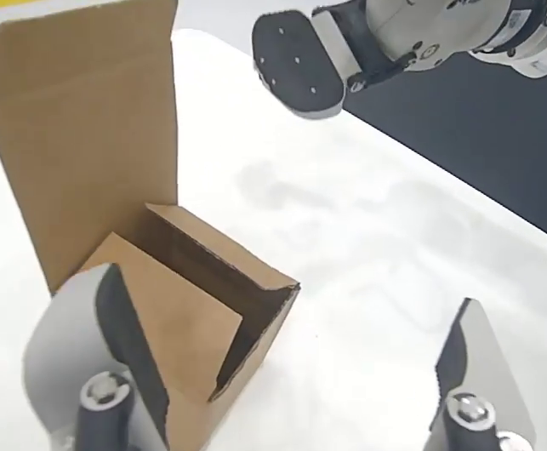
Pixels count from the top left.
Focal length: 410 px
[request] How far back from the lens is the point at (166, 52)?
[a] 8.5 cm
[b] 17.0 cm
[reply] [b]
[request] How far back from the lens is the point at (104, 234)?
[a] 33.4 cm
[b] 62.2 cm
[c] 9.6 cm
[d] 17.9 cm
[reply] [d]
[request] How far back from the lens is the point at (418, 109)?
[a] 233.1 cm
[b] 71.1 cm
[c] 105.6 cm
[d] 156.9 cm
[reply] [c]
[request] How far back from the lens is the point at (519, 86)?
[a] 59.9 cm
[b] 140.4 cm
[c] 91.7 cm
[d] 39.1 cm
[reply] [c]
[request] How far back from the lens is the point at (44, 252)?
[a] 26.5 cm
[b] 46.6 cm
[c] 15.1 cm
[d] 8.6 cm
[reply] [c]
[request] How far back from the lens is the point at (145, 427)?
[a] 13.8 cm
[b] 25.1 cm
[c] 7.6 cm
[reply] [c]
